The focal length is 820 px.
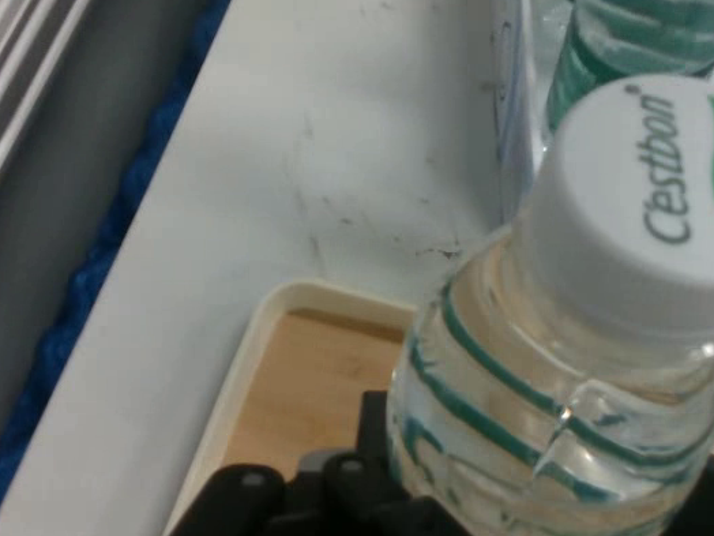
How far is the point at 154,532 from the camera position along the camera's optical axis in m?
0.329

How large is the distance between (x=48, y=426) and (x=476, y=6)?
293mm

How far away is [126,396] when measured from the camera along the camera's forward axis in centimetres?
35.4

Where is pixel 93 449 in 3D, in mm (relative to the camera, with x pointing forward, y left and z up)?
(346, 110, -76)

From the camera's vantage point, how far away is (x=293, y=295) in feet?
1.182

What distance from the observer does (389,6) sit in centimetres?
43.8

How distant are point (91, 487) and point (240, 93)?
201 millimetres

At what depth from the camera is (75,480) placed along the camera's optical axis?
0.341 metres

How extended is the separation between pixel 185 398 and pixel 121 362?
0.035m

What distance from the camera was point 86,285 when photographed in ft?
1.502

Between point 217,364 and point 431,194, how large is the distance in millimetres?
126

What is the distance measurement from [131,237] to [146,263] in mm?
17

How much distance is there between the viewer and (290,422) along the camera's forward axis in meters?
0.340

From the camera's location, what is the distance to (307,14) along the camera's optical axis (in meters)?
0.438

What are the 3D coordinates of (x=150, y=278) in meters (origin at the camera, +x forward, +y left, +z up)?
(0.376, 0.094, -0.005)

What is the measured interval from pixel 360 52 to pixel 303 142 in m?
0.061

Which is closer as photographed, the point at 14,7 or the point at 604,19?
the point at 604,19

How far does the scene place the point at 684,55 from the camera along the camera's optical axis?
29.8 centimetres

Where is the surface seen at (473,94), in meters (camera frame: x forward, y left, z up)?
(0.411, -0.058, 0.086)

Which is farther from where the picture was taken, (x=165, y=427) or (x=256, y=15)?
(x=256, y=15)
